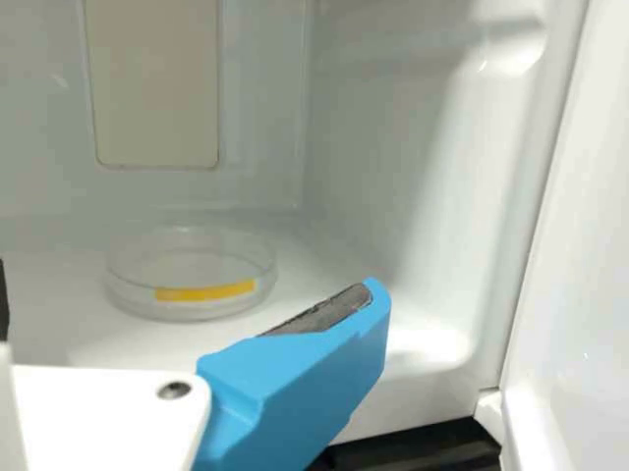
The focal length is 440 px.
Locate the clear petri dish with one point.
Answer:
(177,311)

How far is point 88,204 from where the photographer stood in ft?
1.211
